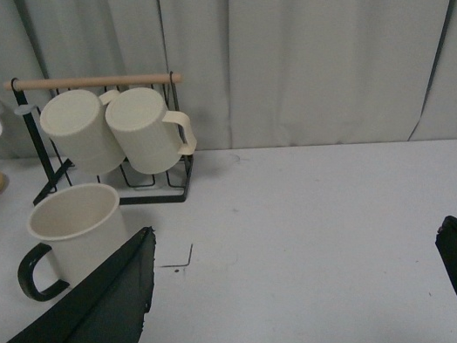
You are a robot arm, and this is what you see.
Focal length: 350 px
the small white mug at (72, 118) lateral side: left
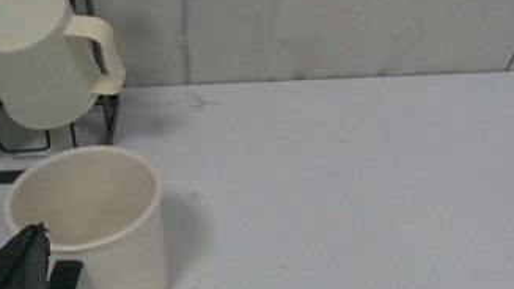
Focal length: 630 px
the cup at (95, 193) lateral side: left
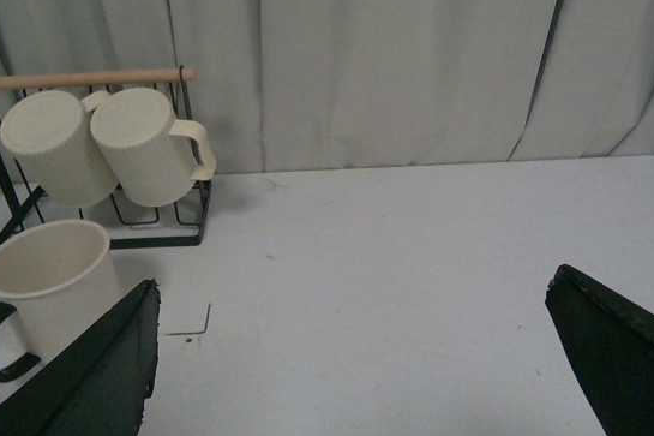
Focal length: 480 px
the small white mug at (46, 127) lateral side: left
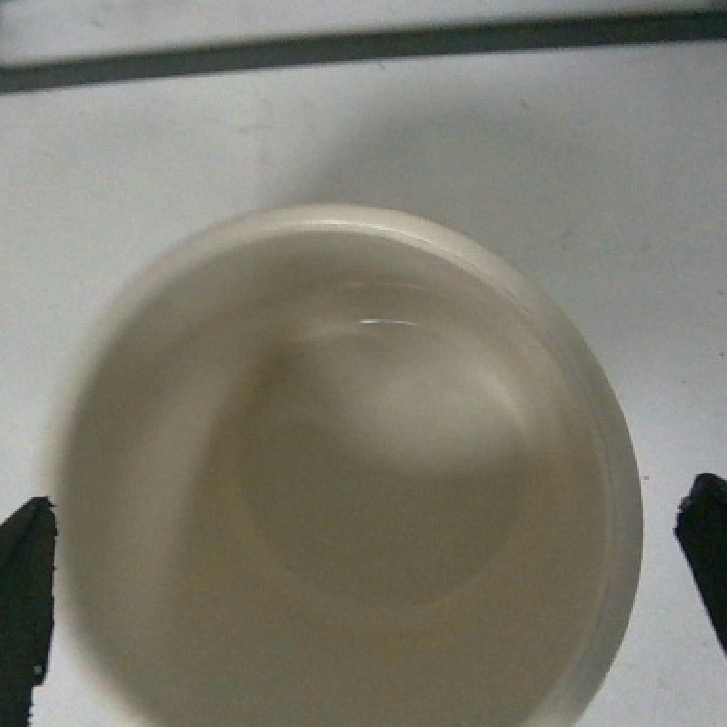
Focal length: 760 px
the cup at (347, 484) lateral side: right
